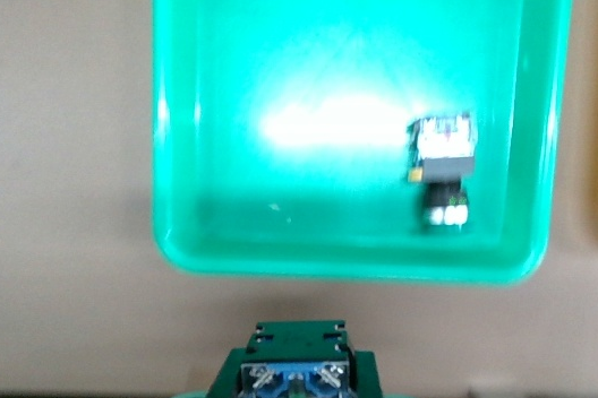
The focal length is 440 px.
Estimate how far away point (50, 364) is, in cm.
31.1
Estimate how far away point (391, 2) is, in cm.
28.2
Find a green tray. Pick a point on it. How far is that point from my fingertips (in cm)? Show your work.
Where the fingertips would meet: pixel (304, 377), depth ≈ 16.4 cm
Green tray: pixel (301, 54), depth ≈ 28.5 cm
Forward = object depth - fingertip depth = 28.5 - 16.4 = 12.1 cm
Right of the fingertips ≈ -1.0 cm
Down from the fingertips ≈ -16.6 cm
Total distance = √(forward² + right² + down²) = √(12.1² + (-1.0)² + (-16.6)²) = 20.6 cm
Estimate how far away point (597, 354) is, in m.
0.316
